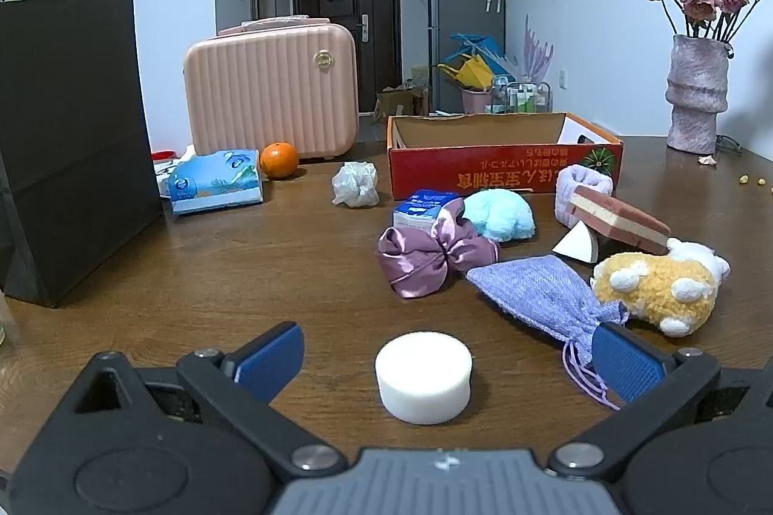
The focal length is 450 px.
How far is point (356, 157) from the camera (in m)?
0.796
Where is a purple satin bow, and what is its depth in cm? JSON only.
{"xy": [433, 254], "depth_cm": 39.6}
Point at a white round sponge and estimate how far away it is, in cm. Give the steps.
Position in the image: (423, 377)
Edge pixels: (376, 378), (470, 378)
Apparent size = 470 − 376 = 94 px
Real size ≈ 5.7 cm
Distance = focal length × real size / apparent size = 450 × 5.7 / 94 = 27.3 cm
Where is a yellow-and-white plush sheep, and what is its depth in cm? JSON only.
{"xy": [661, 284], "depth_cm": 31.8}
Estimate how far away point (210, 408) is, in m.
0.071
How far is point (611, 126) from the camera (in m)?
1.685
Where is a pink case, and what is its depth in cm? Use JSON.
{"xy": [272, 90], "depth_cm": 70.0}
